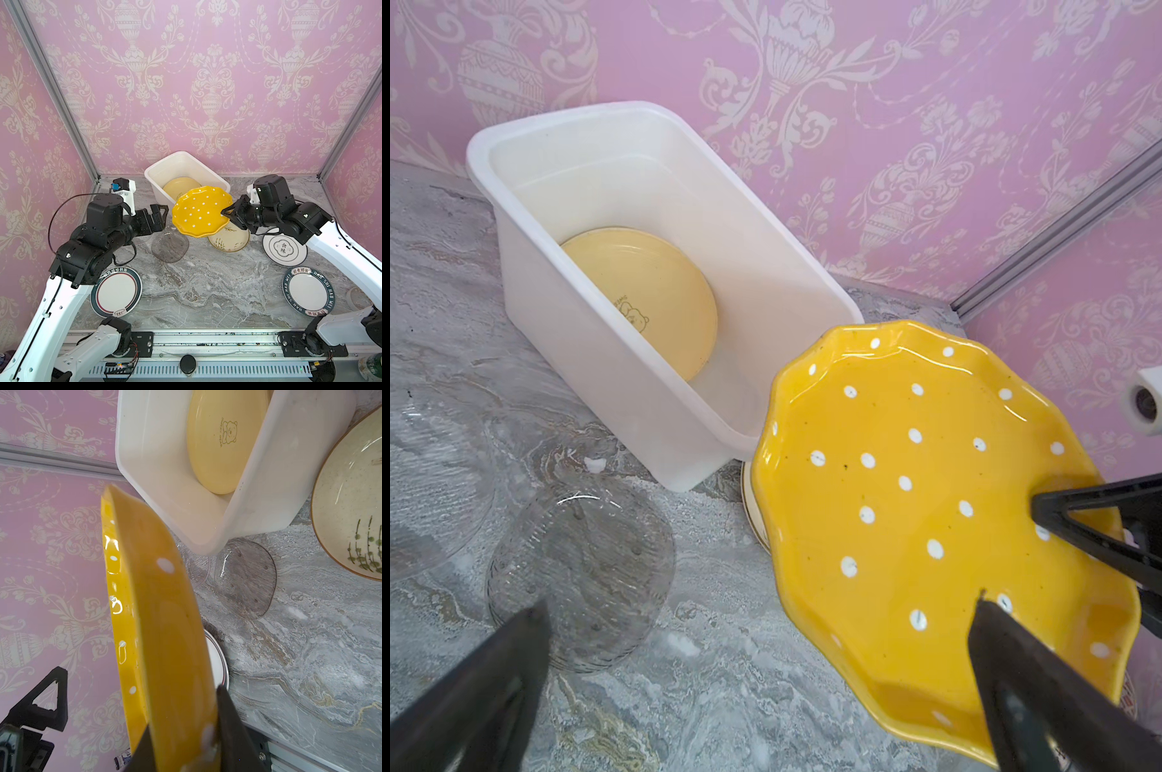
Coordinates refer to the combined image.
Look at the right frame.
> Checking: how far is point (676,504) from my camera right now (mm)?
About 456 millimetres.
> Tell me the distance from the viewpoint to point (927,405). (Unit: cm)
About 26.1 centimetres.
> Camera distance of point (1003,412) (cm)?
About 26.8 centimetres.
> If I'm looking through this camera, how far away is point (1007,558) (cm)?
About 22.8 centimetres.
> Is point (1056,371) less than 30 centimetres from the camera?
Nope.
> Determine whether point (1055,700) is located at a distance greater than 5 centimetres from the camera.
Yep.
